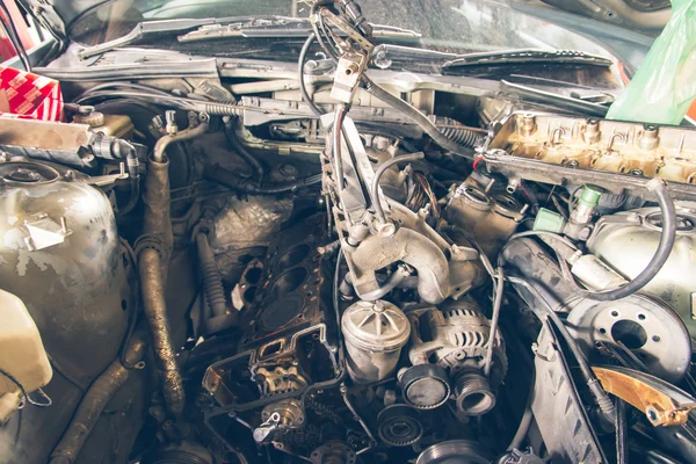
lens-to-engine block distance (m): 1.29
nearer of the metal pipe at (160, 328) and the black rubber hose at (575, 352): black rubber hose
